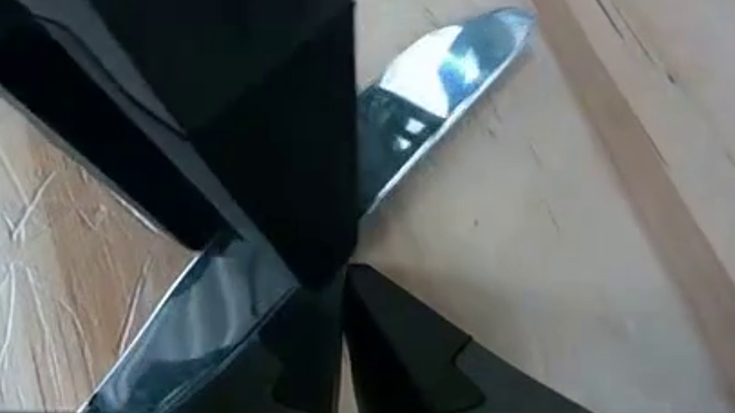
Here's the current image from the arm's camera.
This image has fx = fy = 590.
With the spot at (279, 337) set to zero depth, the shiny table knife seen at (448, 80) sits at 3cm.
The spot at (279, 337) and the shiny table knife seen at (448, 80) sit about 5cm from each other.
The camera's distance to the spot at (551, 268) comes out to 9cm.
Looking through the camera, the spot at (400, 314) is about 8cm away.
